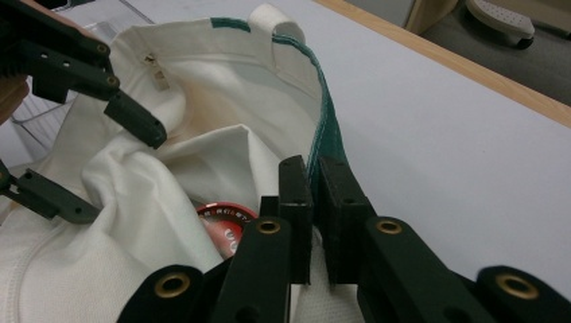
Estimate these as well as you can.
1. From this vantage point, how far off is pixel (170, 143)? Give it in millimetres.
Roughly 242mm from the viewpoint.
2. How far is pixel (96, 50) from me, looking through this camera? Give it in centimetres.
Depth: 17.9cm.
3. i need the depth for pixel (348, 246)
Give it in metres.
0.078m.
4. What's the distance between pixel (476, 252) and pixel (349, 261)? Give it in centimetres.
Looks like 23.7cm.
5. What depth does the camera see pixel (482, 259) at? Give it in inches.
Close to 9.9in.
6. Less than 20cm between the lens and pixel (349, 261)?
yes
